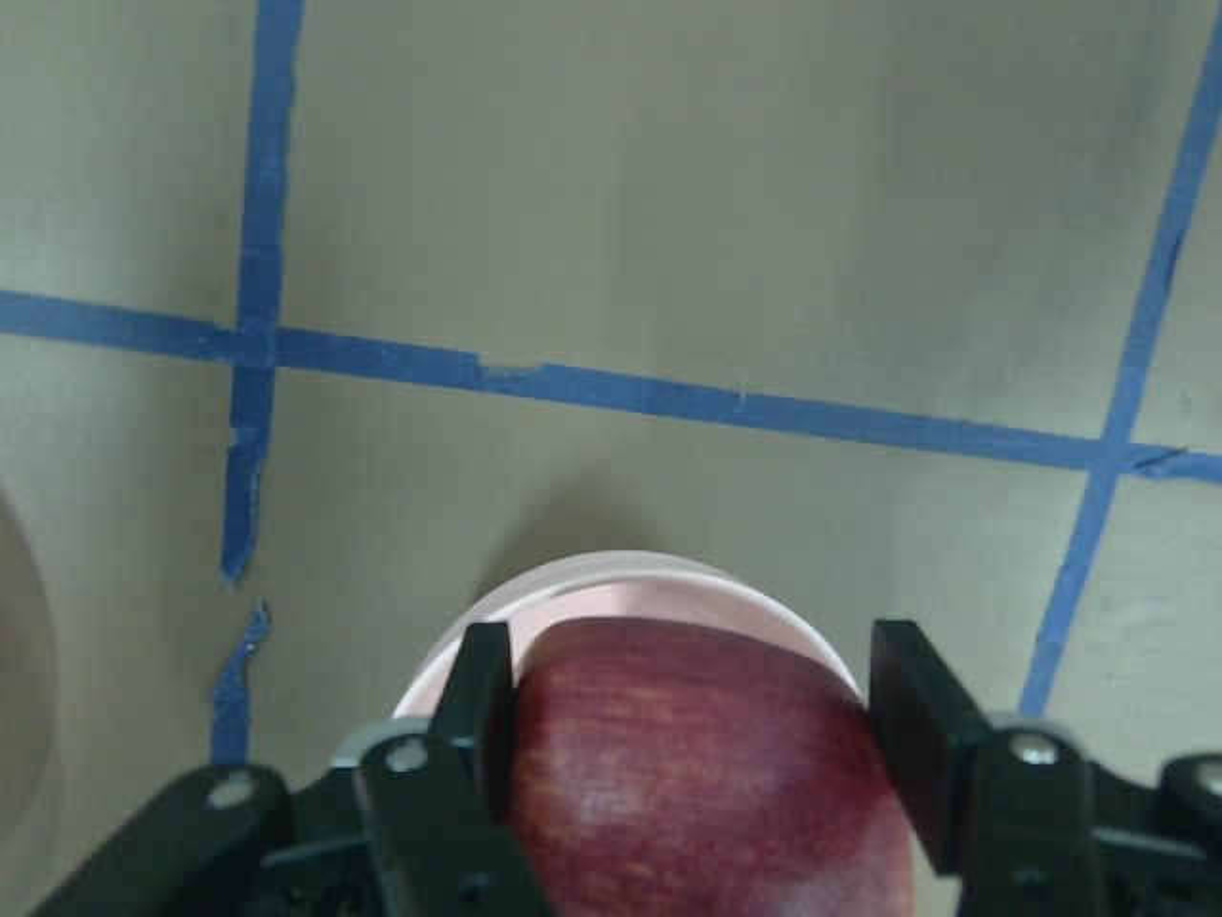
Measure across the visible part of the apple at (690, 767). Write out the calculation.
Physical span ≈ 4.4 cm
Opposite edges: (512, 767), (883, 767)
Span in the image = 883 - 512 = 371 px
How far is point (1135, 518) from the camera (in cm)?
27.4
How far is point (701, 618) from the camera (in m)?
0.218
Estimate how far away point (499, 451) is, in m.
0.237
